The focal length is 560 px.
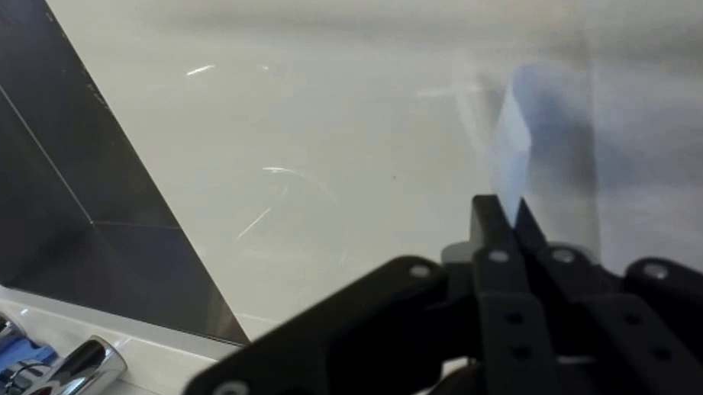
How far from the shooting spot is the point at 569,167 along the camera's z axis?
0.611 ft

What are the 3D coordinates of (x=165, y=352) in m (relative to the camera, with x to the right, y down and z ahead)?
(-0.174, 0.145, 0.546)

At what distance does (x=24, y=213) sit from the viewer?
0.866 metres

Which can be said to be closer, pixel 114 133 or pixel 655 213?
pixel 655 213

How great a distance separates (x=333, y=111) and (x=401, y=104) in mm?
35

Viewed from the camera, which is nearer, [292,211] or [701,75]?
[701,75]

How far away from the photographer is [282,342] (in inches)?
3.91

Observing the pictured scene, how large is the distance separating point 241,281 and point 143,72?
14.6 centimetres

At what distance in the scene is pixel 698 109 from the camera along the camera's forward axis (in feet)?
0.499

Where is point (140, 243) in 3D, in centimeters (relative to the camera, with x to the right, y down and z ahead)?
(-29.5, 6.4, 81.6)

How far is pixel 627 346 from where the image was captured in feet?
0.287

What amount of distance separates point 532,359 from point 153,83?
26.0 centimetres

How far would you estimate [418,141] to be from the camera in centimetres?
21.7

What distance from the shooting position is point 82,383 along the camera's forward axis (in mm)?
617

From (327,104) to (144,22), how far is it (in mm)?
104

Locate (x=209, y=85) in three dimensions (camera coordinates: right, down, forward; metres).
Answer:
(-0.067, -0.053, 0.271)

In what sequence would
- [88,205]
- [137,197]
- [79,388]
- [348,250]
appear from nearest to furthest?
[348,250] < [79,388] < [137,197] < [88,205]

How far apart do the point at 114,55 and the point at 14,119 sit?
0.660 metres

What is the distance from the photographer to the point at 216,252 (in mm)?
367

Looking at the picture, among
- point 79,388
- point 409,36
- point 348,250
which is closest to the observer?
point 409,36

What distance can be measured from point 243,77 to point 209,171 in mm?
79

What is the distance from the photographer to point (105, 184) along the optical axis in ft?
2.687

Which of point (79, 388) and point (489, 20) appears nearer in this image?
point (489, 20)
